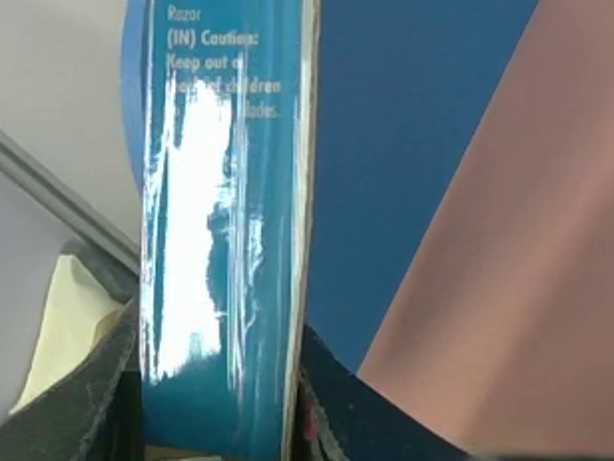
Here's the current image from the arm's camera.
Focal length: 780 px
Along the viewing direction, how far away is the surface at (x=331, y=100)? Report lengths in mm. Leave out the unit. 245
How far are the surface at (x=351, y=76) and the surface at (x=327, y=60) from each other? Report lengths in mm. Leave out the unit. 10
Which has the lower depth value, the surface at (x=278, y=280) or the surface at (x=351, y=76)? surface at (x=278, y=280)
